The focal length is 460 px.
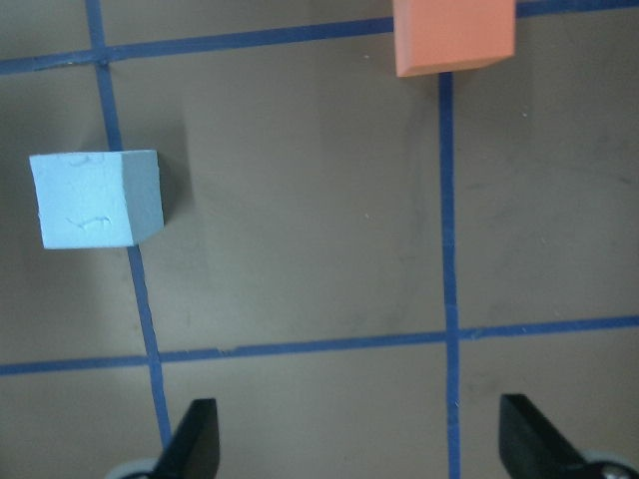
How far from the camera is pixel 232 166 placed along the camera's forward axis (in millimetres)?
345

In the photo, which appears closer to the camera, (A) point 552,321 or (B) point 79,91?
(B) point 79,91

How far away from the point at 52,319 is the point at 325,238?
0.23 meters

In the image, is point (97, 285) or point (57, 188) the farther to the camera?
point (97, 285)

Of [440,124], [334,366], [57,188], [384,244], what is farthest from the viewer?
[334,366]

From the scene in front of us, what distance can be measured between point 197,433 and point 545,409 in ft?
1.16

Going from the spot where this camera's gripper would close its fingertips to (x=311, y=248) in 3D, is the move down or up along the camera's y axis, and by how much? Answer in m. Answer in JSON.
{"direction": "up", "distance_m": 0.050}

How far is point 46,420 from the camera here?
399mm

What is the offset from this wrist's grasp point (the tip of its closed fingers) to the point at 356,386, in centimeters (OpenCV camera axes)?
(1.7, 6.4, 22.4)

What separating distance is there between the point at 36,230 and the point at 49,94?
104mm

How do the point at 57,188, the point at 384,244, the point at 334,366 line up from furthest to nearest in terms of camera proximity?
the point at 334,366 → the point at 384,244 → the point at 57,188

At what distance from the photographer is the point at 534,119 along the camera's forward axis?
332 mm

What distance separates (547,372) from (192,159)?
12.91 inches

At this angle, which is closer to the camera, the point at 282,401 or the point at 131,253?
the point at 131,253

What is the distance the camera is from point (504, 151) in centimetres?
33.8

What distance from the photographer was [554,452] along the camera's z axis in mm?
111

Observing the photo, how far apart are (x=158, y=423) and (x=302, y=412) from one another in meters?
0.12

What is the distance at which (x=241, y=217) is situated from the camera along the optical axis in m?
0.35

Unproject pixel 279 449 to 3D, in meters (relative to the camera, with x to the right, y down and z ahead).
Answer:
(-0.037, 0.181, 0.399)

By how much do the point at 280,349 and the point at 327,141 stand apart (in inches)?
6.72

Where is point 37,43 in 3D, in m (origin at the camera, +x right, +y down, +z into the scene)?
(-0.203, -0.141, 0.330)

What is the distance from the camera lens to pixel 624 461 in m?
0.39

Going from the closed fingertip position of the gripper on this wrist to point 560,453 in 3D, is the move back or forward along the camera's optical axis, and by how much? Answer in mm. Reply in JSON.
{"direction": "back", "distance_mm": 50}

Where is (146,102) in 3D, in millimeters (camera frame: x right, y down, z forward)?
(-127, -100, 337)

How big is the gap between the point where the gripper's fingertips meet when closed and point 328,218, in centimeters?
20.6

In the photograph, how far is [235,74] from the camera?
331 millimetres

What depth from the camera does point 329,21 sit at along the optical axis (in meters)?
0.32
